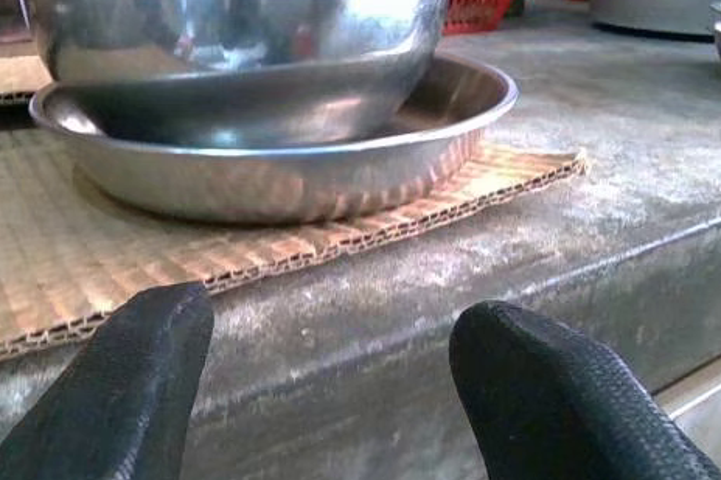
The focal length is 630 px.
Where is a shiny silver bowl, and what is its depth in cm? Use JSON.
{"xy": [243, 52], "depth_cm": 17.2}
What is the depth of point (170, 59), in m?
0.173
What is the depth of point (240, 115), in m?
0.185
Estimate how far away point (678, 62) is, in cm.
46.1
